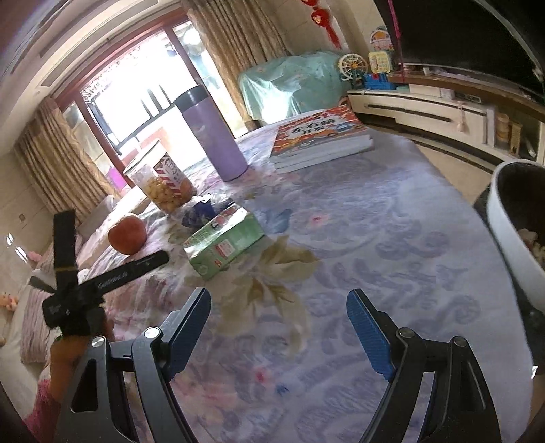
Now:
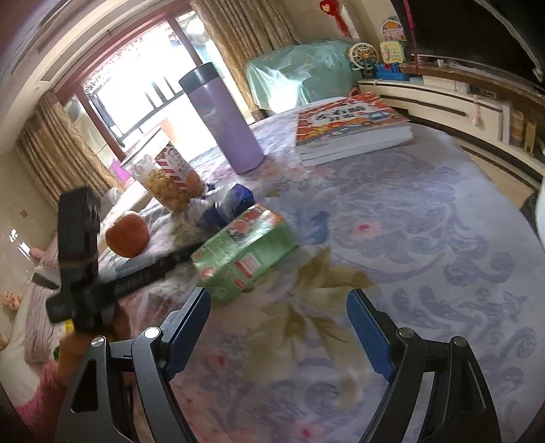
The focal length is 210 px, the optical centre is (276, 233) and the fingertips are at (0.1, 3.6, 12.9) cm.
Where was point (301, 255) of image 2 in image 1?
[266, 241]
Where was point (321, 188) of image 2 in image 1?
[289, 191]
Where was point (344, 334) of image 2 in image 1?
[291, 296]
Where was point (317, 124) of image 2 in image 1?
[292, 136]
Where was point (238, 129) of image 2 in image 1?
[225, 142]
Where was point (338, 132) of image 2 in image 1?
[307, 143]
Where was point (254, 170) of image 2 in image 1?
[238, 177]
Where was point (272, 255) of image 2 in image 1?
[244, 242]
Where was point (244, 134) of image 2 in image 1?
[230, 146]
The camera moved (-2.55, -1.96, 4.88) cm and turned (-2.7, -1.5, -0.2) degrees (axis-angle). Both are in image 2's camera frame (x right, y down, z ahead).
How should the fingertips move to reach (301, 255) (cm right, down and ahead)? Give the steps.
Match in image 1: (266, 241)
Lens distortion: small
Corrected for the turn = (266, 241) rotated by (2.7, 1.5, 0.2) degrees = (272, 231)
Shift in x = 272 − 301 = -29 px
Pixels from centre = 272 − 276 = -4 px
Depth = (focal length × move right − pixels from centre × move ahead) / shift = (210 × (-2.55) − (-4) × 4.88) / (-29) = (-535.5 − (-19.52)) / (-29) = -515.98 / (-29) = 17.8 cm
Right of the camera = (x − centre x) × depth / focal length = (301 − 276) × 17.8 / 210 = 2.1 cm
Down from the camera = (y − centre y) × depth / focal length = (255 − 233) × 17.8 / 210 = 1.9 cm
Offset = (right, down, depth) − fingertips = (2.1, 1.9, 17.8) − (0.1, 3.6, 12.9) = (2.0, -1.7, 4.9) cm
Between the fingers? no
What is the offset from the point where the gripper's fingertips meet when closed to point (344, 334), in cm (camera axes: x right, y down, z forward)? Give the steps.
Match in image 1: (291, 296)
Lens distortion: too large to triangulate
Depth by eye ≈ 11.4 cm
Right of the camera ≈ 4.2 cm
Down from the camera ≈ 6.2 cm
Offset = (right, down, depth) − fingertips = (4.2, 6.2, 11.4) − (0.1, 3.6, 12.9) = (4.1, 2.6, -1.5) cm
Between the fingers? no
